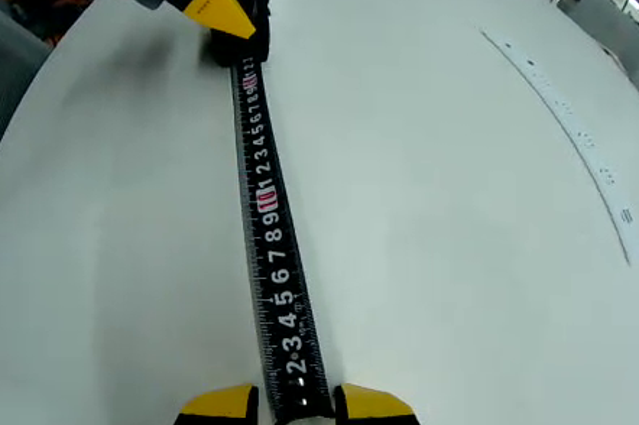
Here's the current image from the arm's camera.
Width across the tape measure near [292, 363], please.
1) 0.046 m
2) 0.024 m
2
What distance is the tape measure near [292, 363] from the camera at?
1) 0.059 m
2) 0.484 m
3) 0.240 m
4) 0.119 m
4
